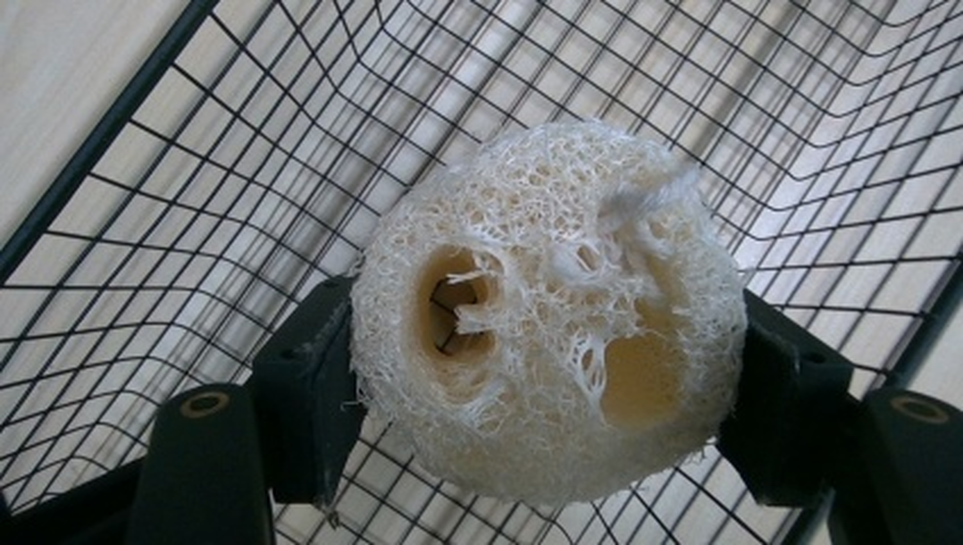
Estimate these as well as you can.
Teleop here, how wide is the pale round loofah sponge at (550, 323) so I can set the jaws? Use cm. Around 6.2 cm across.
